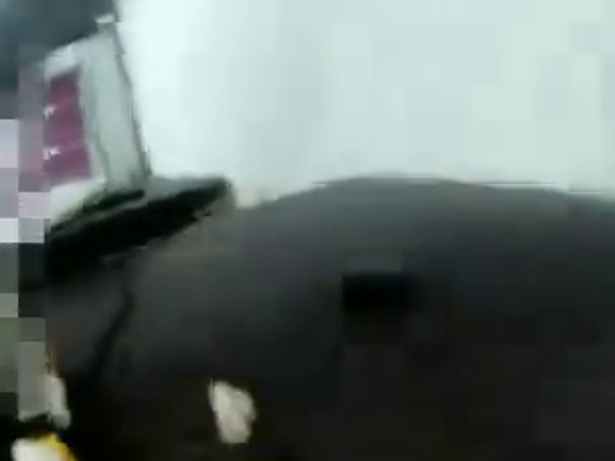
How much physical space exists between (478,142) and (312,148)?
1.374ft

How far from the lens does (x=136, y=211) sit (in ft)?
4.194

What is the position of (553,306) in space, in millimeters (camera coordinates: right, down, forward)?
(155, 44, 235)

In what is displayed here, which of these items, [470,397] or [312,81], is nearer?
[470,397]

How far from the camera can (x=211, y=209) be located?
1.404 meters

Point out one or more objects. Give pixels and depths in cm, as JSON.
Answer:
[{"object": "small white earphone", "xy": [231, 411], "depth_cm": 19.7}]

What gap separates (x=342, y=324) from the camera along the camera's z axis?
0.923 feet

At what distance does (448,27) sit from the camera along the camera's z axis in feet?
1.740

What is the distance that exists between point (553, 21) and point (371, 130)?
1.295 ft

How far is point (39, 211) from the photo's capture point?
1.939ft

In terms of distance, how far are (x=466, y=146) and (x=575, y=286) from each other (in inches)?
14.81

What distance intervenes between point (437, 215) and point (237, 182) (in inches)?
35.83

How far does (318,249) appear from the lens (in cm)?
45.3

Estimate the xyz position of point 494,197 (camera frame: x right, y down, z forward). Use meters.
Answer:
(0.233, -0.046, 0.501)

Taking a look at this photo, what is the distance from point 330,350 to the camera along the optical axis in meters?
0.254

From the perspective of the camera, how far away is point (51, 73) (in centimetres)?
64.4

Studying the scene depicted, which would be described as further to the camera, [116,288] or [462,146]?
[462,146]

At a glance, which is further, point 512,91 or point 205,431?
point 512,91
